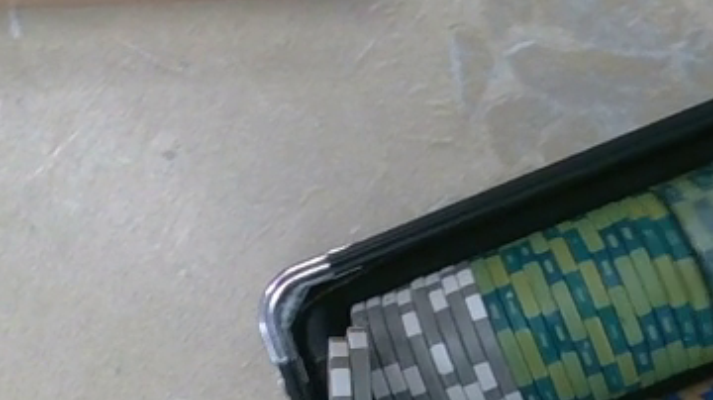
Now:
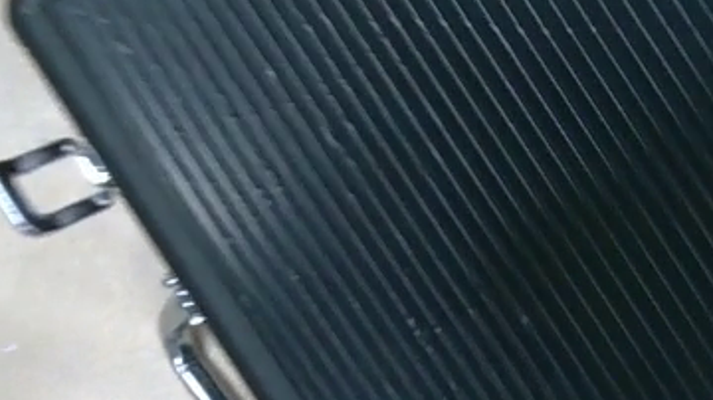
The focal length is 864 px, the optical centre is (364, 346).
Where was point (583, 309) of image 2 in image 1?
out of view
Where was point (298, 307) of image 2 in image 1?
out of view
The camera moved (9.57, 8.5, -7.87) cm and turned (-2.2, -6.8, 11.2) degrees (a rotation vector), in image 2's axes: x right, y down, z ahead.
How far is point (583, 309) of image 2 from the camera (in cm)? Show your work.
In image 1: out of view, so can't triangulate
Depth by eye ~ 22.4 cm
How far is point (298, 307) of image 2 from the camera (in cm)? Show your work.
In image 1: out of view, so can't triangulate
Depth by eye ~ 23.6 cm
